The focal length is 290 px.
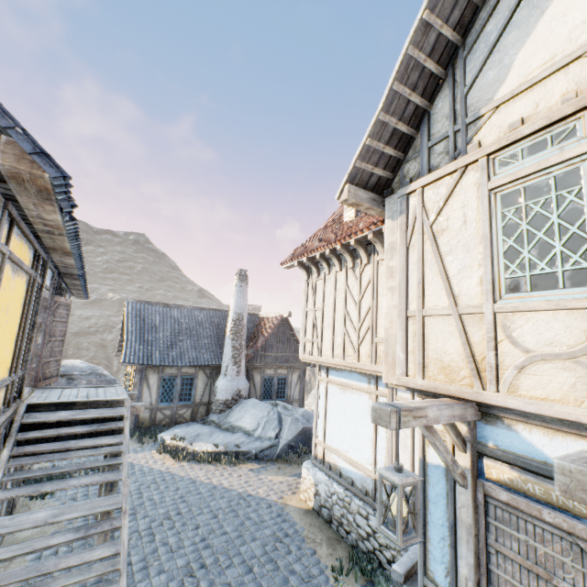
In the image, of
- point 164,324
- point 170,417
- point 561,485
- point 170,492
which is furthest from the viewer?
point 164,324

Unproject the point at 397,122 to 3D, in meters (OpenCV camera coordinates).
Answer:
(1.62, -2.67, 4.58)

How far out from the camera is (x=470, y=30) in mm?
4191

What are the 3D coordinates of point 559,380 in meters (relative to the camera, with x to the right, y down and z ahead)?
(2.43, 0.79, 2.69)

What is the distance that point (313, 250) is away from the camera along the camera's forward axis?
8.13 meters

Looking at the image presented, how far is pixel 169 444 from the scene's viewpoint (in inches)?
451

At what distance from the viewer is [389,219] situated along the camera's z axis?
4.84 m

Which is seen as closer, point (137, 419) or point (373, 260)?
point (373, 260)

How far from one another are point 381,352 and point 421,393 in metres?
2.15

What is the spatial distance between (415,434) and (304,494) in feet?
15.0

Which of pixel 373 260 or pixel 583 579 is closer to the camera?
pixel 583 579

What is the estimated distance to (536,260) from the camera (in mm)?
2971

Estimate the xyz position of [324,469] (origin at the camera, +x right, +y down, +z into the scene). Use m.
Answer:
(0.85, 4.86, 8.12)

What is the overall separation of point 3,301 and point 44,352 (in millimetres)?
4012

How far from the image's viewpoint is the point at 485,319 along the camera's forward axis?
3281 mm

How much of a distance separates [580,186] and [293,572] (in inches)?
303

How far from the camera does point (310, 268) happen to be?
29.7 feet

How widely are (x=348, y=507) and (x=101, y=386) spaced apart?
6.79m

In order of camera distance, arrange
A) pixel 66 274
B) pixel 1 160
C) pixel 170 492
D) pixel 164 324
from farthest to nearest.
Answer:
pixel 164 324
pixel 170 492
pixel 66 274
pixel 1 160

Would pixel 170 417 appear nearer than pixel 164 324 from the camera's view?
Yes

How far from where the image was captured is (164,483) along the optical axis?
8.91 m

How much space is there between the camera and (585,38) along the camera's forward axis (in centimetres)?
303

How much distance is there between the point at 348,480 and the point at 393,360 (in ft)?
15.2
